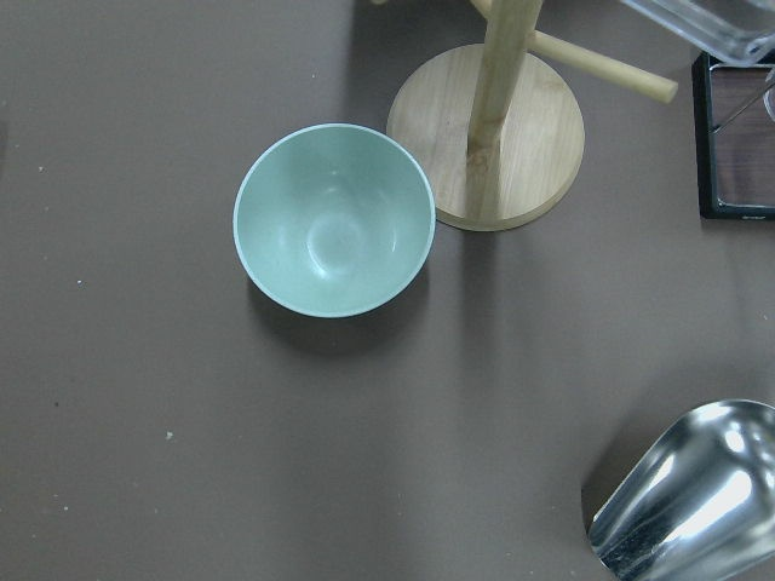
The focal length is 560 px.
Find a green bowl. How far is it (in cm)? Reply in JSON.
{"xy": [333, 219], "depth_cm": 41.8}
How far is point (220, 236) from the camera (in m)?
0.430
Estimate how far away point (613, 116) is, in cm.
43.3
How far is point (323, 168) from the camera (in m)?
0.406
